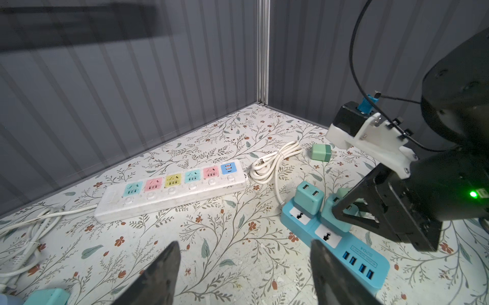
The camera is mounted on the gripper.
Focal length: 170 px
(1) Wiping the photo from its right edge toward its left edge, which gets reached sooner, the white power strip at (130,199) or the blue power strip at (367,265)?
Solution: the blue power strip
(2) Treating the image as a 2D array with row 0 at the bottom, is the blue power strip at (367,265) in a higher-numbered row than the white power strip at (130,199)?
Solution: no
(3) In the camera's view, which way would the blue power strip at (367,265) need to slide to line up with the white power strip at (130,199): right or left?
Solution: left
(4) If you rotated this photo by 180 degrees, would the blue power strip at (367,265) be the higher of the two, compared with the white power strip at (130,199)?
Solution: yes
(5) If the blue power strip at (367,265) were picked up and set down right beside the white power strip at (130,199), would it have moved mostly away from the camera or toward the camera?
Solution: away from the camera
